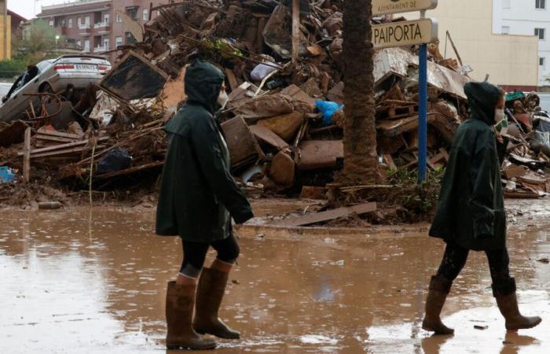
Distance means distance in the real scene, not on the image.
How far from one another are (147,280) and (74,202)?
285 inches

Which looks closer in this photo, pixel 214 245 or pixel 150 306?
pixel 214 245

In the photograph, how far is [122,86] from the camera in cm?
1947

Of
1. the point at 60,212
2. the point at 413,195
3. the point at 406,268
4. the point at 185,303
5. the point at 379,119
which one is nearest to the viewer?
the point at 185,303

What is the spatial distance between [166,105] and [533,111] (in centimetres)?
1113

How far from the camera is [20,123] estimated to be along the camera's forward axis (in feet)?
58.4

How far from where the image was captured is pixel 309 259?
372 inches

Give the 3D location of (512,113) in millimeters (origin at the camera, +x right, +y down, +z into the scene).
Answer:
(5949, -1583, 22562)

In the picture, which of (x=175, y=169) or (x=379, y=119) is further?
(x=379, y=119)

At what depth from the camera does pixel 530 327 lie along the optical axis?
6.16 m

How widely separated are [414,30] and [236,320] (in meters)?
6.58

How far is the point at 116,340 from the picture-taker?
19.2 ft

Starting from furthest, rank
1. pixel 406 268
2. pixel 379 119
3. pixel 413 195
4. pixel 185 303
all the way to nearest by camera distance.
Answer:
pixel 379 119 → pixel 413 195 → pixel 406 268 → pixel 185 303

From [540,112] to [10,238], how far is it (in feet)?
59.3

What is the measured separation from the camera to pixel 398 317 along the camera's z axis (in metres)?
6.68

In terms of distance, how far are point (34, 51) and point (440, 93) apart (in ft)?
203

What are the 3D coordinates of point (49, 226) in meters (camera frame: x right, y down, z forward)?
(-3.04, 0.67, 12.12)

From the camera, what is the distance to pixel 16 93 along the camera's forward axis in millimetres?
22766

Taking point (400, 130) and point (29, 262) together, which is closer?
point (29, 262)

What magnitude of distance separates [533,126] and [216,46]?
9.24 m

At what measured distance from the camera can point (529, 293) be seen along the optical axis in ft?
25.1

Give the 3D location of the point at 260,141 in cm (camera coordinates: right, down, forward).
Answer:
(-25, -61, 1579)

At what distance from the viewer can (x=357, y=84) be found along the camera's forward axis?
12.2 metres
